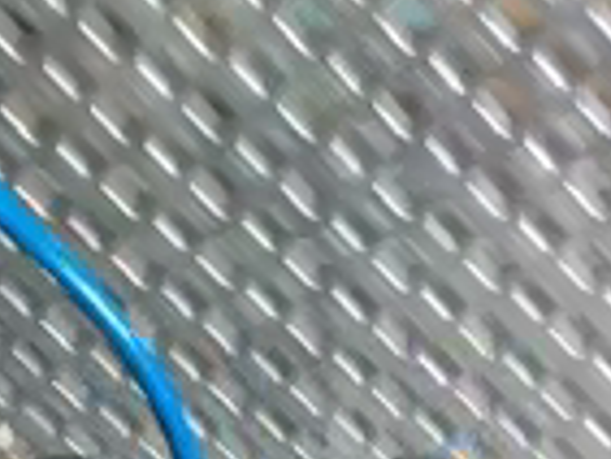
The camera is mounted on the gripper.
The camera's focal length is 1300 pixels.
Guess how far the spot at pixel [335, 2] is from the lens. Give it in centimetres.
26 cm
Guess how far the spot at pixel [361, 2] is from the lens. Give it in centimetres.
26 cm
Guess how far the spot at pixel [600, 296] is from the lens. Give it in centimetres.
30 cm
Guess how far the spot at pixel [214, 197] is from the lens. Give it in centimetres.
29 cm
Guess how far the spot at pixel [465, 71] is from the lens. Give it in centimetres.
27 cm
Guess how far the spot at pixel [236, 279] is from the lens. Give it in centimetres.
30 cm
